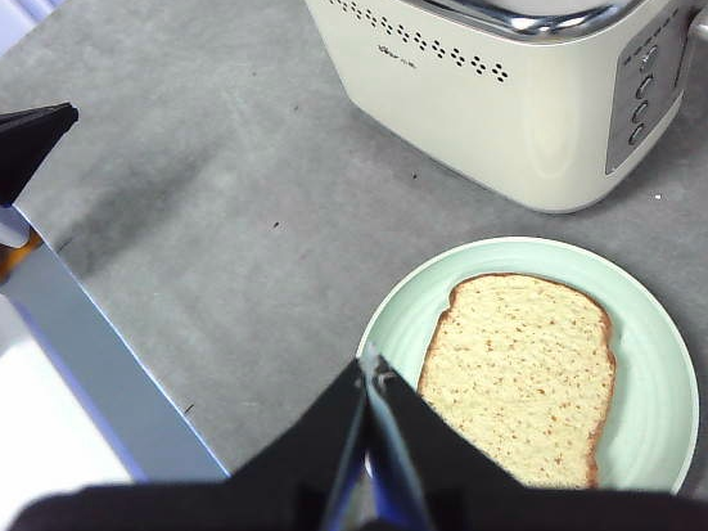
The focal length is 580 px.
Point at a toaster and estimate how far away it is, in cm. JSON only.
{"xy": [532, 70], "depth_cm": 28.6}
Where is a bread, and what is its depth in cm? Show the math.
Location: (518, 368)
Edge pixels: (424, 363), (611, 394)
Size in pixels = √((611 - 424)² + (394 - 363)²) = 190 px
True size ≈ 11.1 cm
Depth = focal length × true size / size in pixels = 580 × 11.1 / 190 = 33.9 cm
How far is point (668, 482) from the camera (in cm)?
31.4
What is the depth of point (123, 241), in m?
0.520
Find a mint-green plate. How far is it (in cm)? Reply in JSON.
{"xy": [649, 435], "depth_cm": 33.4}
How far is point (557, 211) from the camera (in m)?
0.399
